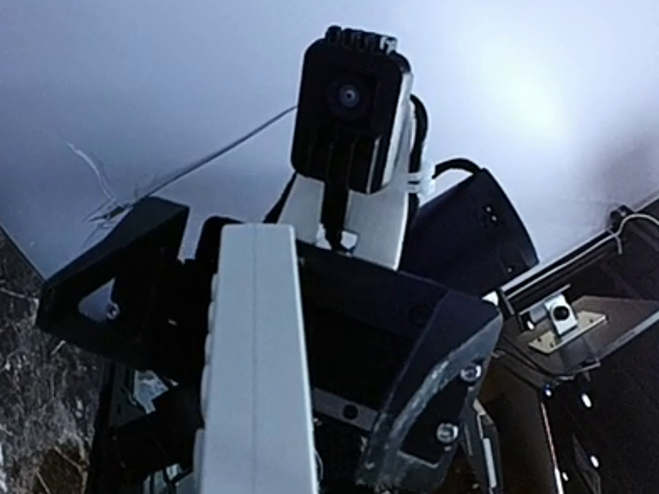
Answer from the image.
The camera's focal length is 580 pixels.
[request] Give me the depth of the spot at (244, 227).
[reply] roughly 0.15 m
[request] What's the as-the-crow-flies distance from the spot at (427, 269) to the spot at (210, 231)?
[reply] roughly 0.10 m
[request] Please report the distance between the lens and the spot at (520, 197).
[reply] roughly 0.79 m
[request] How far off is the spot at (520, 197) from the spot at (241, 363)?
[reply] roughly 0.74 m
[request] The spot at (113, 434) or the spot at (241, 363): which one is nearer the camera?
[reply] the spot at (241, 363)
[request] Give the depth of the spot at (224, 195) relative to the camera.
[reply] roughly 0.69 m
